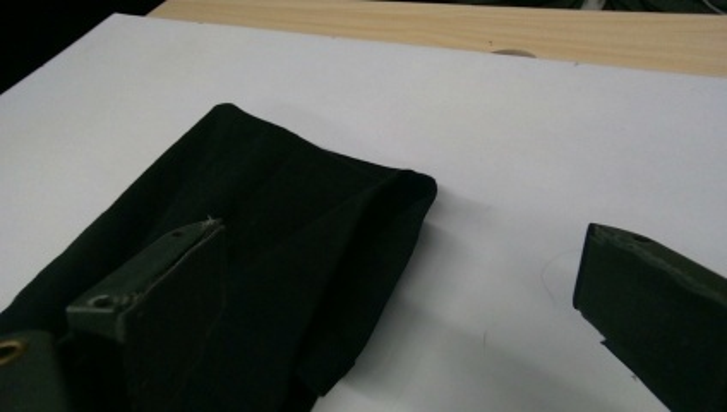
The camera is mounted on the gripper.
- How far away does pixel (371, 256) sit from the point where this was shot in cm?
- Roughly 16.8 cm.
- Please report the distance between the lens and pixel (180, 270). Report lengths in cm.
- The depth is 6.9 cm.
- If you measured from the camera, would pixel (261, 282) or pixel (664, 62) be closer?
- Pixel (261, 282) is closer to the camera.
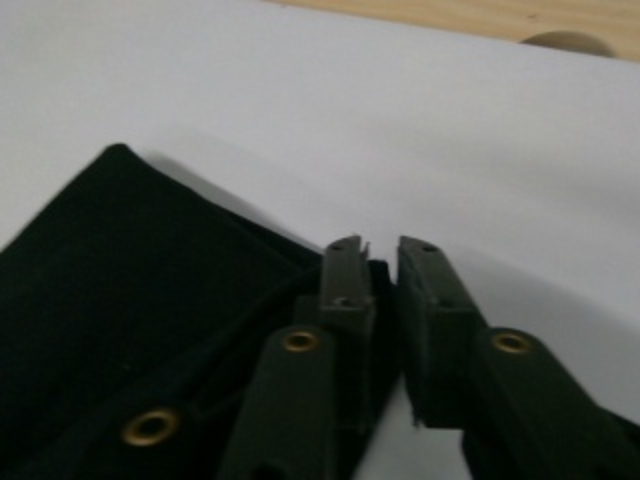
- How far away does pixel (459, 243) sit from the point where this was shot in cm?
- Roughly 14.9 cm.
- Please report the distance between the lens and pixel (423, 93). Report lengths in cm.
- The depth is 18.7 cm.
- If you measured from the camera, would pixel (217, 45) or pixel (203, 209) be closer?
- Pixel (203, 209) is closer to the camera.
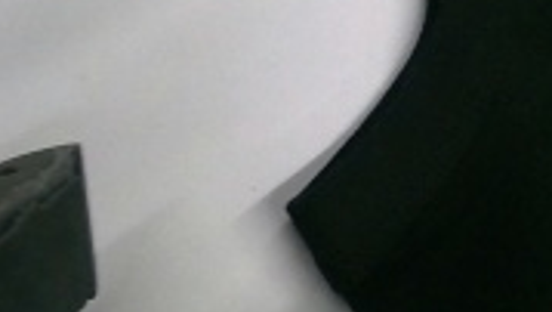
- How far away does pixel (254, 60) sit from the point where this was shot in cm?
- Roughly 13.4 cm.
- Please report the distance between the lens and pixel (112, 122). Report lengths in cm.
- The depth is 12.4 cm.
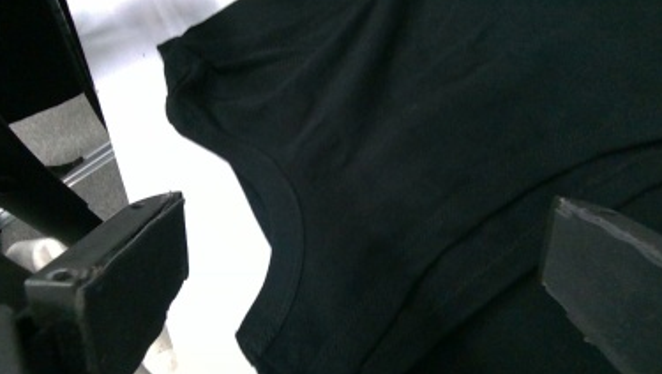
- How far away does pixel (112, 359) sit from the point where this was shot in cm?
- Roughly 6.2 cm.
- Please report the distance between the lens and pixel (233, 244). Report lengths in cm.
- The depth is 20.7 cm.
